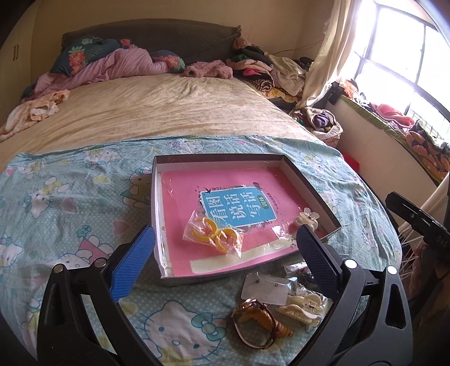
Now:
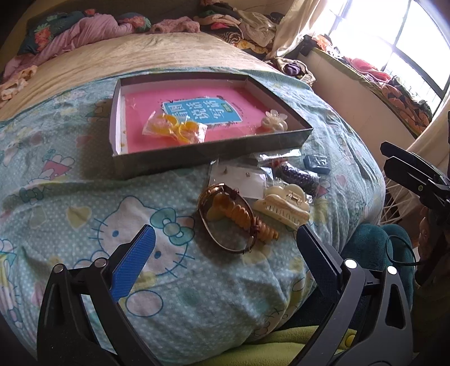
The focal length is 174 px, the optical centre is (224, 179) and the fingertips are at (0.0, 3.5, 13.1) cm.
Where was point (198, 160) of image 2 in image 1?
[236, 274]
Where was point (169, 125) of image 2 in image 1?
[209, 232]
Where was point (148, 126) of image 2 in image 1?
[188, 232]
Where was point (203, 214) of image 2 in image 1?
[236, 320]
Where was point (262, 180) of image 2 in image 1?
[287, 290]
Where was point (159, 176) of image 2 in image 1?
[200, 287]
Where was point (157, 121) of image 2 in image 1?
[197, 226]
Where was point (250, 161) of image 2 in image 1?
[279, 271]
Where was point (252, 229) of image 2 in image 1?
[273, 334]
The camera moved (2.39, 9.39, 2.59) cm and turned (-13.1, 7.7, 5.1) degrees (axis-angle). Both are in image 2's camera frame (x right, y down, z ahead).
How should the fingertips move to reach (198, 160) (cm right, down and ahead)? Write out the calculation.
Match in image 1: (236, 274)
Lens distortion: too large to triangulate
Depth ≈ 19.5 cm
Right of the camera = (x - centre x) · depth / focal length = (198 - 224) · 19.5 / 174 = -2.9 cm
Down from the camera = (y - centre y) · depth / focal length = (160 - 179) · 19.5 / 174 = -2.1 cm
Offset = (right, down, depth) - fingertips = (-2.9, -2.1, 19.5) - (0.0, 3.5, 13.1) = (-2.9, -5.6, 6.4) cm
Would the fingertips close on that exact spot? no
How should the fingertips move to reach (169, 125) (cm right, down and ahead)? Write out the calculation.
Match in image 1: (209, 232)
Lens distortion: too large to triangulate
Depth ≈ 21.3 cm
Right of the camera ≈ -7.3 cm
Down from the camera ≈ -7.2 cm
Offset = (right, down, depth) - fingertips = (-7.3, -7.2, 21.3) - (0.0, 3.5, 13.1) = (-7.3, -10.7, 8.2) cm
Would the fingertips close on that exact spot? no
